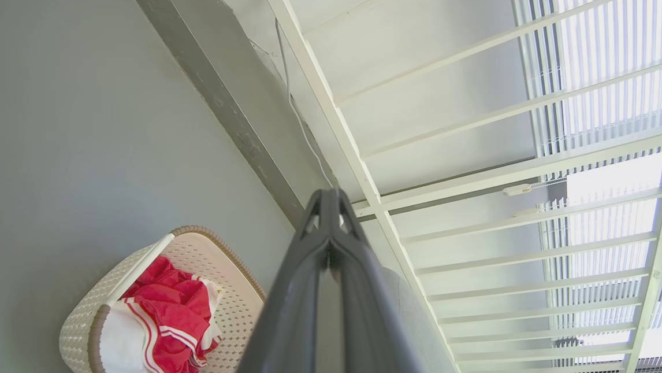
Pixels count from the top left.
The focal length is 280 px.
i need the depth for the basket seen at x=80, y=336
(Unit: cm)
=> 27.1 cm
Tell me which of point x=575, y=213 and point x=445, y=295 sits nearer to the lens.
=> point x=575, y=213
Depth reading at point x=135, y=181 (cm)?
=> 46.6 cm
